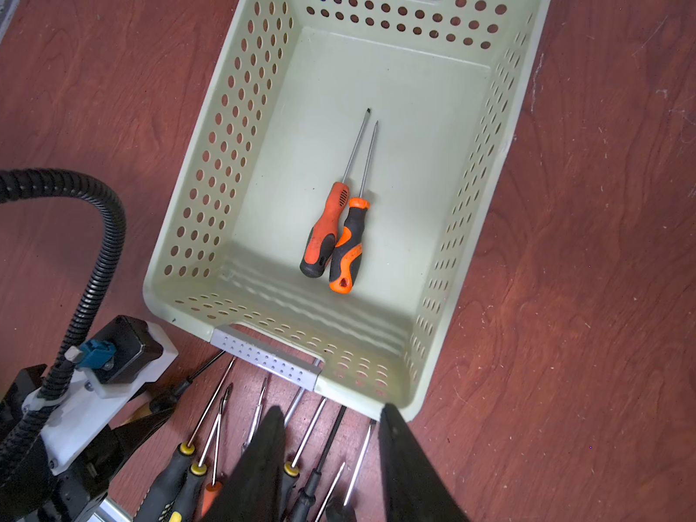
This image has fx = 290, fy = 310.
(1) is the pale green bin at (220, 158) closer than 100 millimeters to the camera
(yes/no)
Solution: No.
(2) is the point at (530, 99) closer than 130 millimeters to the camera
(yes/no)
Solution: No.
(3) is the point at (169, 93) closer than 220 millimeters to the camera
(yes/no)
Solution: No.
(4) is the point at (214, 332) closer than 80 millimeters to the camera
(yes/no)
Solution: No.
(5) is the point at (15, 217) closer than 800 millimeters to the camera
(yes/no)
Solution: Yes.
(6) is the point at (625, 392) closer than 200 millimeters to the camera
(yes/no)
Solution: No.
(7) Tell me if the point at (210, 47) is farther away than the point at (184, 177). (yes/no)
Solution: Yes.
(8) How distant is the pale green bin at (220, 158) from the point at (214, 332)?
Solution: Approximately 137 millimeters.
